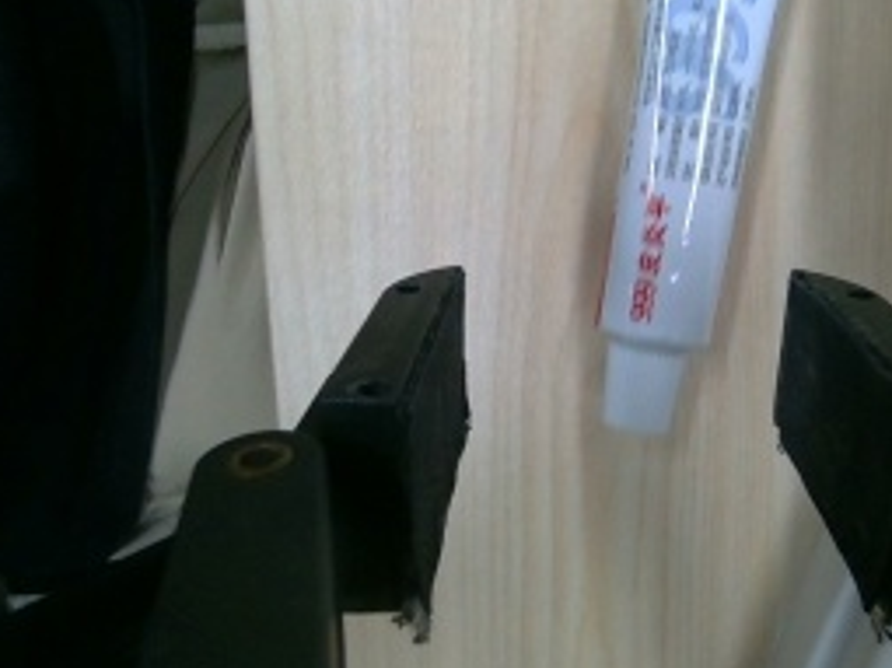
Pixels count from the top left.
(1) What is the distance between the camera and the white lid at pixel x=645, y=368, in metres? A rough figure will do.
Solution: 0.15 metres.
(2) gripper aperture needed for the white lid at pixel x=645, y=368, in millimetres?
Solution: 14 millimetres.
